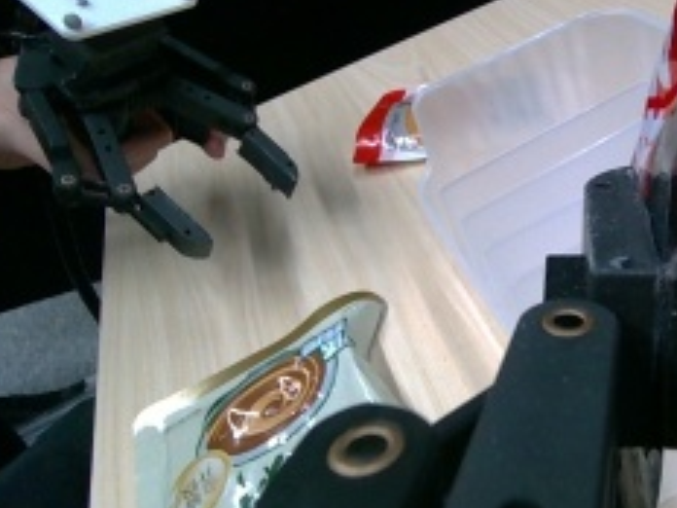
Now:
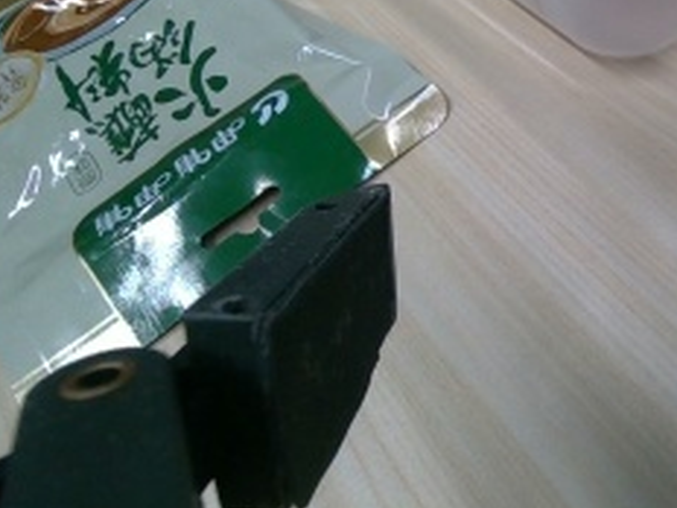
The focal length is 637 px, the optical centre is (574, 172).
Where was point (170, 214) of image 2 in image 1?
out of view
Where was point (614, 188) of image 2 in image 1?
out of view
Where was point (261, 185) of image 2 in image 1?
out of view
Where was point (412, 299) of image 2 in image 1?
out of view
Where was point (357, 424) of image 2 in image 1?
out of view
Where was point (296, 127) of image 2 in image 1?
out of view
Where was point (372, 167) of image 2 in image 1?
out of view
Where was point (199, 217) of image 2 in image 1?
out of view
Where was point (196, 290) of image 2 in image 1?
out of view
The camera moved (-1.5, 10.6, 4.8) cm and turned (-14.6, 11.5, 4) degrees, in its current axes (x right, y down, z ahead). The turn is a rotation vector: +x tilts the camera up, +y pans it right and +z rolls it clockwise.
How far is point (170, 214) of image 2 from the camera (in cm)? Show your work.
In image 1: out of view, so can't triangulate
Depth ≈ 17.3 cm
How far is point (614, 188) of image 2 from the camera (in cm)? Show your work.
In image 1: out of view, so can't triangulate
Depth ≈ 17.3 cm
